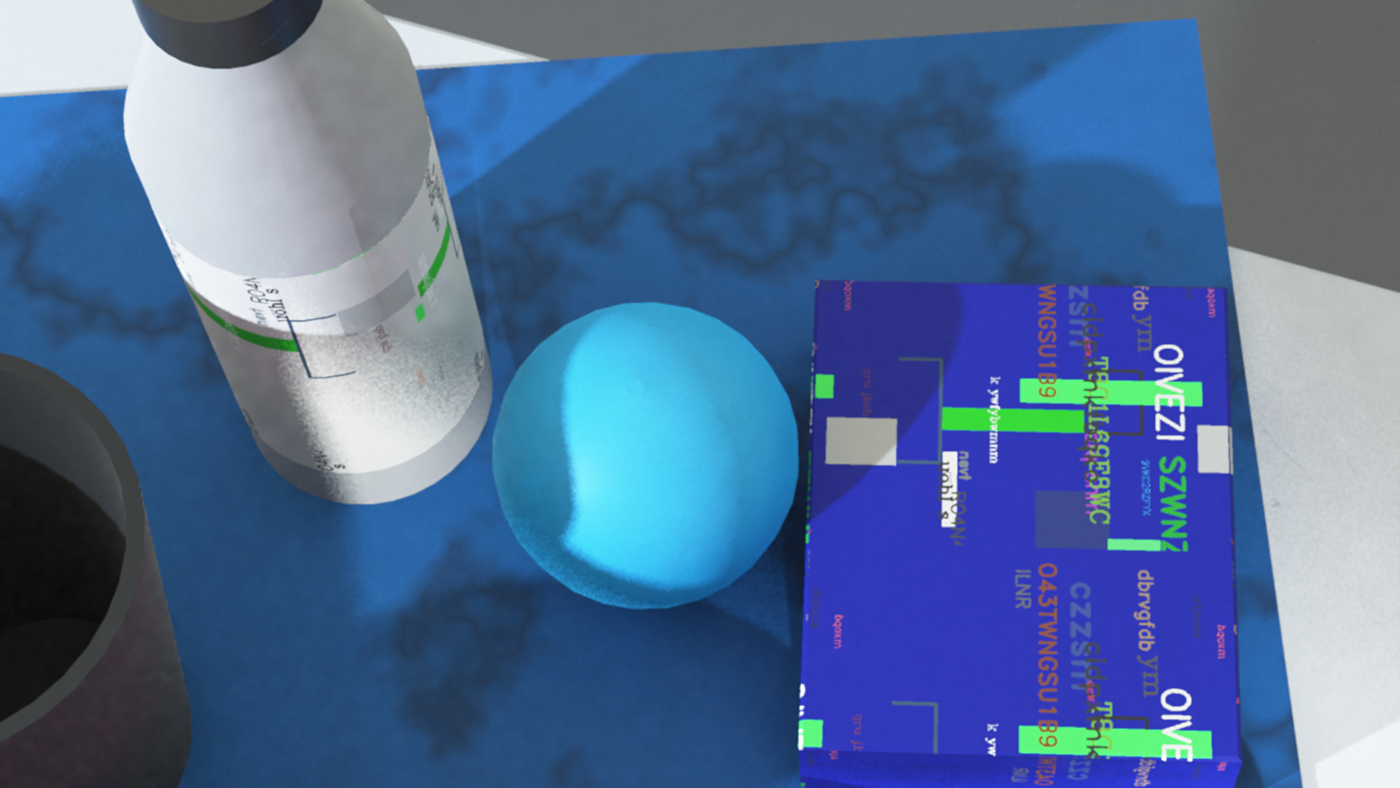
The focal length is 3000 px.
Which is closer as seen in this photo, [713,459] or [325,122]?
[325,122]

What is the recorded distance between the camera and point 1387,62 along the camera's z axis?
5.202ft

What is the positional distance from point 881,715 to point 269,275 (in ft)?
0.437

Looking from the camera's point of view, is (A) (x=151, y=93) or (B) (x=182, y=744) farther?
(B) (x=182, y=744)

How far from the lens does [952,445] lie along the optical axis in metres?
0.555

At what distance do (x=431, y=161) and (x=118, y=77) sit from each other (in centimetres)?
14.7

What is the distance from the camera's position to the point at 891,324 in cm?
56.6

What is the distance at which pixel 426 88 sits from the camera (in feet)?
2.055

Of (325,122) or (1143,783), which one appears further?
(1143,783)

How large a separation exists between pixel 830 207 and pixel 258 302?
5.65 inches

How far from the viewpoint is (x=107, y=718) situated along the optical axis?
497 millimetres

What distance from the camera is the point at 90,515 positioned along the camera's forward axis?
0.531m

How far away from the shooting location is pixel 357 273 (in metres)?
0.506

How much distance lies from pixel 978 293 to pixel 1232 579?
0.073 metres

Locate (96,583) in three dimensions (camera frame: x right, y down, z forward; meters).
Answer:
(-0.112, 0.035, 0.557)

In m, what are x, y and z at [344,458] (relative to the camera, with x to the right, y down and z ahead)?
(-0.067, 0.012, 0.566)

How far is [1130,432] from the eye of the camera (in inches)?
21.82
